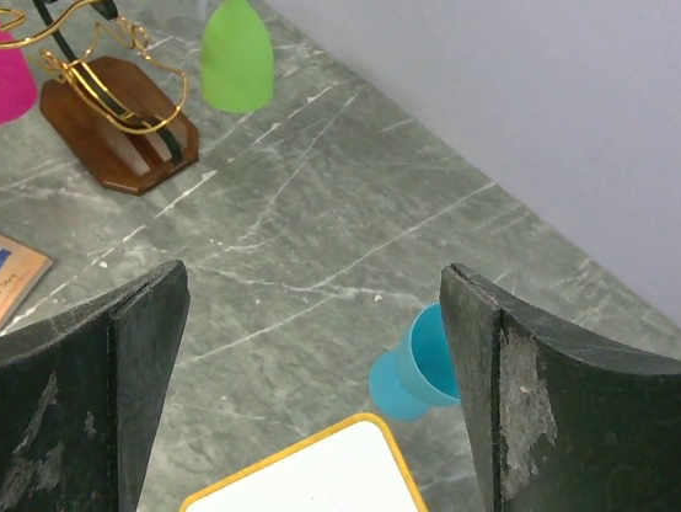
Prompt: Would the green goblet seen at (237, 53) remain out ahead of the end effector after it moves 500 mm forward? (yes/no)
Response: No

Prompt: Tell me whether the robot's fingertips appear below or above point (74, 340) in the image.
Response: Above

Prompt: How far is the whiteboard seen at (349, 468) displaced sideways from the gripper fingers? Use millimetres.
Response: Right: 16 mm

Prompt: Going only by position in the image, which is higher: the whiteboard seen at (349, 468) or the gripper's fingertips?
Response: The gripper's fingertips

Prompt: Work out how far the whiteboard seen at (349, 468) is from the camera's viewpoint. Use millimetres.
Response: 373 mm

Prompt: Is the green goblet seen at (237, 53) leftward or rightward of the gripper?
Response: Left

